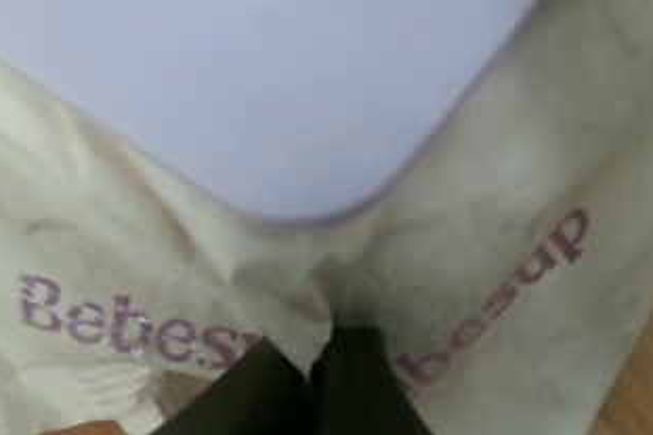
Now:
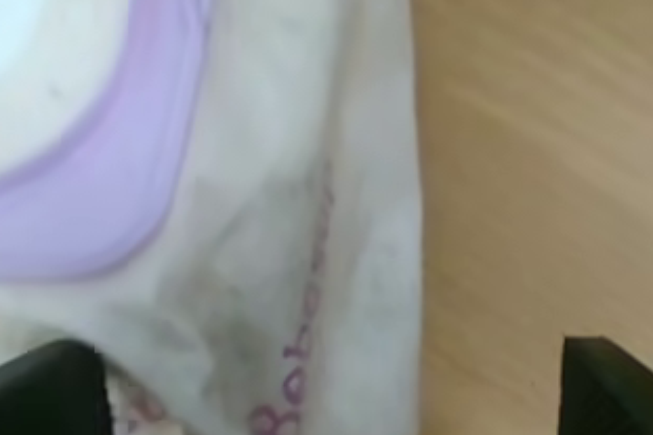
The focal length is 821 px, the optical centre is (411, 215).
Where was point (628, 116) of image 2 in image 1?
out of view
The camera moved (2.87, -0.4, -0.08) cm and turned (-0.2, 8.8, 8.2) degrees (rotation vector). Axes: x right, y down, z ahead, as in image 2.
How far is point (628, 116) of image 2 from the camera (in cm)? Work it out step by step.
Match in image 1: out of view, so can't triangulate
Depth by eye ~ 18.0 cm
